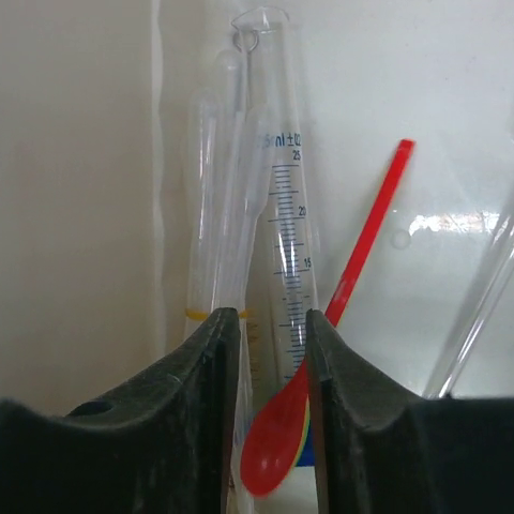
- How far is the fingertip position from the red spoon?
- 4.2 centimeters.
